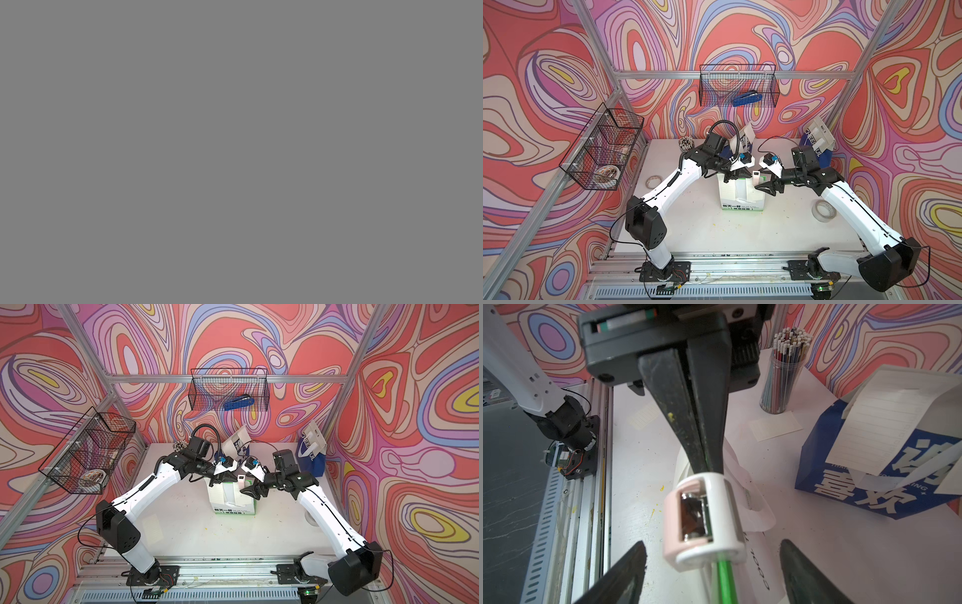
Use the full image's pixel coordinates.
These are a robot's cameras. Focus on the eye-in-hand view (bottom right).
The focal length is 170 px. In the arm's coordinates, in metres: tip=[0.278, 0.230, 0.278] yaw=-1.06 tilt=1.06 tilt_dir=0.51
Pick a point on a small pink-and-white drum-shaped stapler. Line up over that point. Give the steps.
Small pink-and-white drum-shaped stapler: pixel (705, 524)
Spot straight below the gripper: (715, 549)
Gap right in the image ~ -0.004 m
Gap up in the image ~ 0.007 m
Image right, in the arm's axes = (cos(yaw), sin(yaw)) = (cos(-1.06), sin(-1.06)) = (0.489, -0.872)
Image up, in the arm's axes = (-sin(yaw), cos(yaw)) = (0.872, 0.489)
Move = gap right * image right + gap up * image up = -0.004 * (0.489, -0.872) + 0.007 * (0.872, 0.489) = (0.004, 0.007) m
Target = tip + move = (0.278, 0.230) + (0.004, 0.007) = (0.282, 0.237) m
Distance to move = sqrt(0.004**2 + 0.007**2) = 0.008 m
Lined up already (within 0.02 m)? 0.008 < 0.02, so yes
